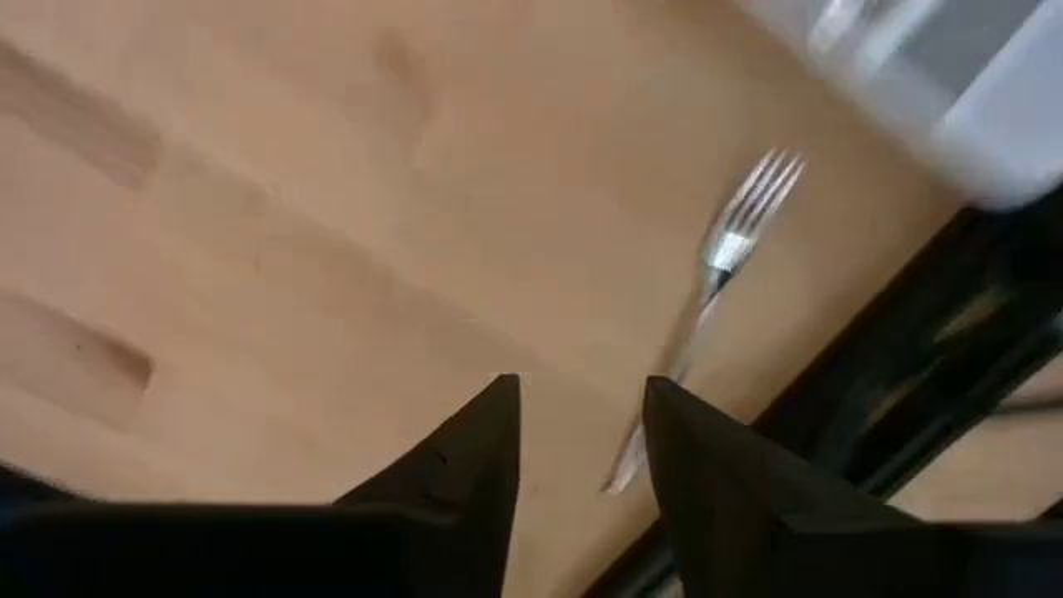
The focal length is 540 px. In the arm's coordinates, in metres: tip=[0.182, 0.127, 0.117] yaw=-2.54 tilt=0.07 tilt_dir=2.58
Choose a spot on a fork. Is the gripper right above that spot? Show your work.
Fork: at (754, 205)
Where the gripper would land: (554, 225)
Offset right in the picture ≈ 0.083 m
Offset up in the picture ≈ 0.007 m
Picture right, in the arm's axes = (cos(yaw), sin(yaw)) = (cos(-2.54), sin(-2.54)) = (-0.824, -0.566)
Picture up, in the arm's axes = (-sin(yaw), cos(yaw)) = (0.566, -0.824)
Move = offset right × picture right + offset up × picture up = 0.083 × (-0.824, -0.566) + 0.007 × (0.566, -0.824) = (-0.064, -0.053) m
New position = tip + move = (0.182, 0.127) + (-0.064, -0.053) = (0.118, 0.074) m
Length of the move = √((-0.064)² + (-0.053)²) = 0.083 m
Lined up (within 0.02 m)? 0.083 ≥ 0.02, so no
